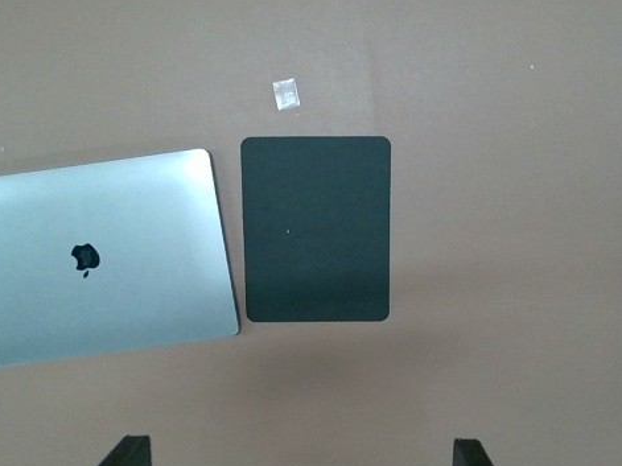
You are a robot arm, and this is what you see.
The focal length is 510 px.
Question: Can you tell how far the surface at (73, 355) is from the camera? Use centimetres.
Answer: 58.8 centimetres

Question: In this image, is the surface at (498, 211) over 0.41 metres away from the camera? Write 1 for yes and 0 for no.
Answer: 1

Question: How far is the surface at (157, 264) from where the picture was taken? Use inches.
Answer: 22.5 inches

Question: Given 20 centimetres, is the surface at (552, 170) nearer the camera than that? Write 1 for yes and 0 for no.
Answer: 0

